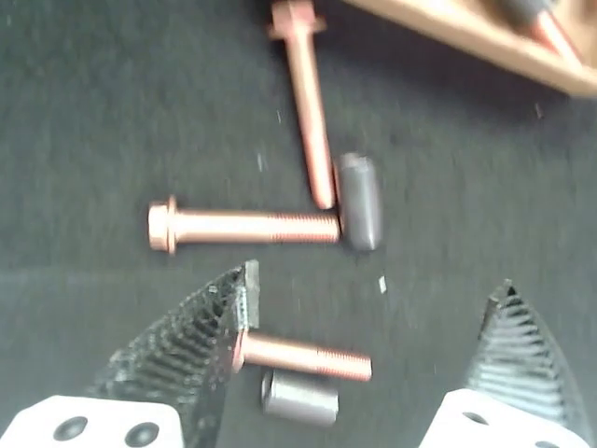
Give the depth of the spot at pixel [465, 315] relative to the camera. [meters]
It's about 0.174 m away.
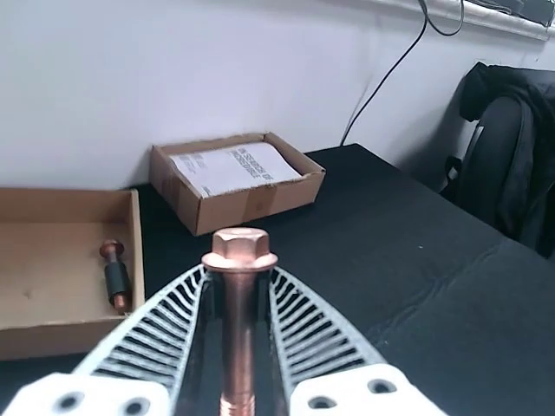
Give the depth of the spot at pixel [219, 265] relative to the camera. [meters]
It's about 0.120 m away.
